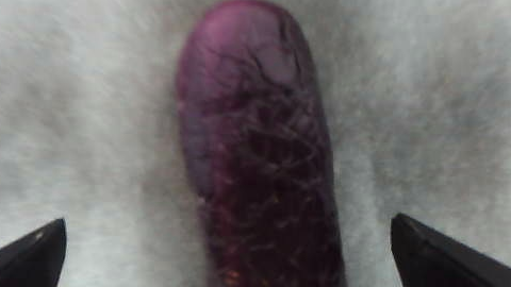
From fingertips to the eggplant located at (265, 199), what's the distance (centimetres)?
1.5
